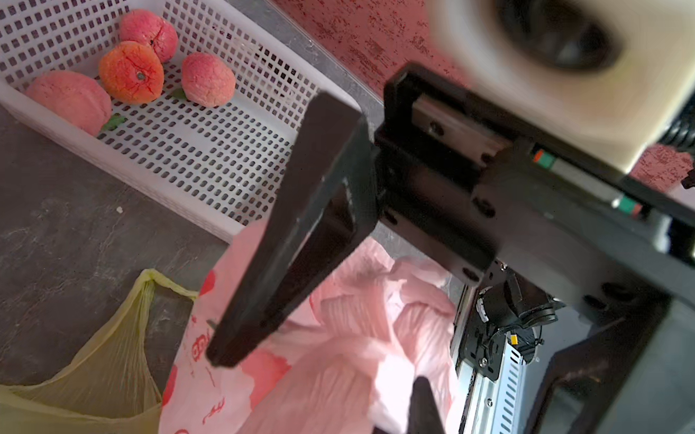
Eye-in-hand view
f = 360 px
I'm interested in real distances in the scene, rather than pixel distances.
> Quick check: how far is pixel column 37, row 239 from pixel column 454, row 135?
roughly 17.2 inches
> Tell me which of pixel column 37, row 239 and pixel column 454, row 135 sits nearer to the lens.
Pixel column 454, row 135 is nearer the lens.
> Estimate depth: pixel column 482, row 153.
4.3 inches from the camera.
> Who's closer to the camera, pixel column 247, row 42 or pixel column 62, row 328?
Pixel column 62, row 328 is the nearer one.
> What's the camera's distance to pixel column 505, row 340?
Its depth is about 21.9 inches.
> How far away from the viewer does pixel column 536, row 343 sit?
Its depth is about 21.5 inches.
